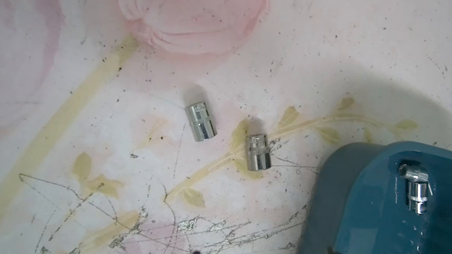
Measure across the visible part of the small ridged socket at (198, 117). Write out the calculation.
True size ≈ 2.5 cm
Opposite edges: (194, 103), (206, 138)
Size in the image = √((206 − 194)² + (138 − 103)²) = 37 px
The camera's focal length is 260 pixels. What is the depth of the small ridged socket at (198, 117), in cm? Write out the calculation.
Depth = focal length × true size / size in the image = 260 × 2.5 / 37 = 17.6 cm
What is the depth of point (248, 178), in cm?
22.0
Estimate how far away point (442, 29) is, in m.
0.26
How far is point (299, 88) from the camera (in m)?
0.23
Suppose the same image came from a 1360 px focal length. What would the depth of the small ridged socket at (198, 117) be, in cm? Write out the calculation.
Depth = focal length × true size / size in the image = 1360 × 2.5 / 37 = 91.9 cm
